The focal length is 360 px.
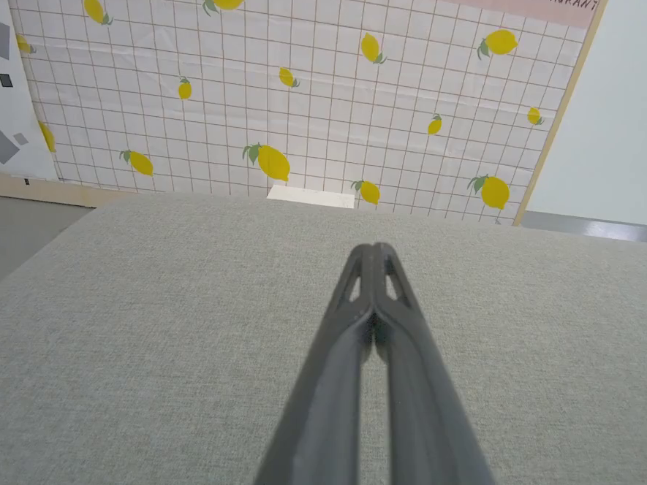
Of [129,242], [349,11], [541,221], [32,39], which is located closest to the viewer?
[129,242]

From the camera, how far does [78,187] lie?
1041mm

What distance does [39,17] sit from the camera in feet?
2.599

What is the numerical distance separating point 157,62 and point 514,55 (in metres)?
0.805

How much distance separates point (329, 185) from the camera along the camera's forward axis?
95.7 cm

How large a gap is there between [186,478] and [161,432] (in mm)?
30

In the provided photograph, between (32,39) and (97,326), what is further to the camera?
(32,39)

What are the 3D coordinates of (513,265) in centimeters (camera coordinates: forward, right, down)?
(35.2, 19.6, 2.4)

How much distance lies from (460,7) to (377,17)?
0.176m

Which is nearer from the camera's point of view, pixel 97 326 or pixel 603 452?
pixel 603 452

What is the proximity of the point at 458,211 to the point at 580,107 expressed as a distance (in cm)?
45.7

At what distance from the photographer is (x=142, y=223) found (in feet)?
1.298

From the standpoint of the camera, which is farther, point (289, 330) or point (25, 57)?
point (25, 57)

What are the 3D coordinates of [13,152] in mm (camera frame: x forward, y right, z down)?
(994, -823, -241)

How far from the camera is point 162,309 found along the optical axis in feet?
0.926

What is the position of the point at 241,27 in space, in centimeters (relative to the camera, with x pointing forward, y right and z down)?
(77.0, -17.6, -46.6)

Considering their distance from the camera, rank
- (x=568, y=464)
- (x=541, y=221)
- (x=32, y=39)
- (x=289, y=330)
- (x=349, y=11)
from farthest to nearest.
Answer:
(x=541, y=221) > (x=32, y=39) > (x=349, y=11) > (x=289, y=330) > (x=568, y=464)

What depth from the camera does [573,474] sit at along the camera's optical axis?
0.612 ft

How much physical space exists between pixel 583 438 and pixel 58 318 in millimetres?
360

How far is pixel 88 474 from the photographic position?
0.185 m

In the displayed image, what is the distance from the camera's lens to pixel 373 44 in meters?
0.763

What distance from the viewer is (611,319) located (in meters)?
0.289

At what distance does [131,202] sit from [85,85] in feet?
2.116
